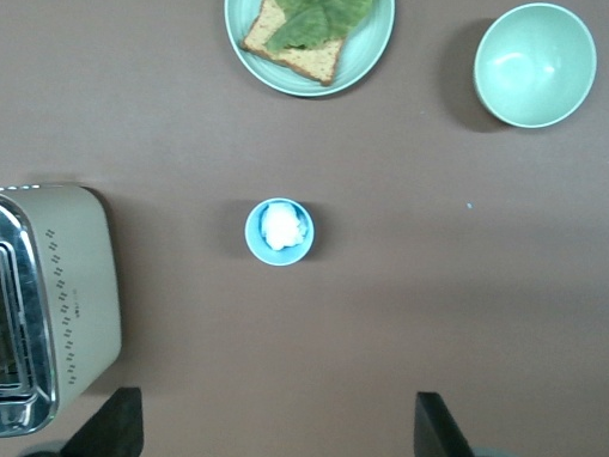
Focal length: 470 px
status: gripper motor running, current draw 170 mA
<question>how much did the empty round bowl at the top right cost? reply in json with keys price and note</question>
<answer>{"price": null, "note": "can't tell the price from the photo"}</answer>
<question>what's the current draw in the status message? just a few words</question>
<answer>it's 170 mA</answer>
<question>Need depth of pixel x=154, y=287 from the camera. (in inches) Write numbers in words.</question>
<answer>twenty-five inches</answer>
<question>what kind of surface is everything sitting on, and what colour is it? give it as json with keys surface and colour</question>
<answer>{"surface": "plain flat tabletop or counter", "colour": "greyish brown"}</answer>
<question>Next, the distance between pixel x=419, y=23 and the spot at x=278, y=230. (in inches) Write numbers in words.</question>
<answer>twelve inches</answer>
<question>Can you tell how far pixel x=101, y=268 is from the camera (inches)? Write numbers in words.</question>
<answer>twenty-two inches</answer>
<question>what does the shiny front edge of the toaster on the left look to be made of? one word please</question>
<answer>metal</answer>
<question>the depth at the spot at x=278, y=230 (inches)? Write numbers in words.</question>
<answer>twenty-three inches</answer>
